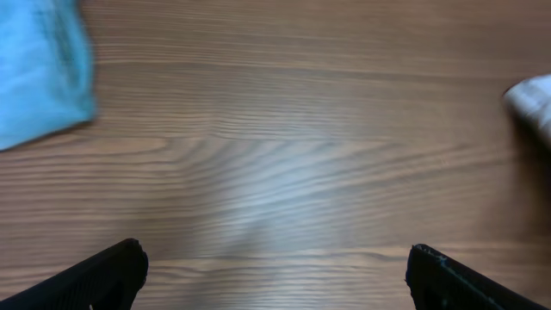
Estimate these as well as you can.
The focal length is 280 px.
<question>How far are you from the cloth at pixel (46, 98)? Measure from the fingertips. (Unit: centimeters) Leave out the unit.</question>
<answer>26.0</answer>
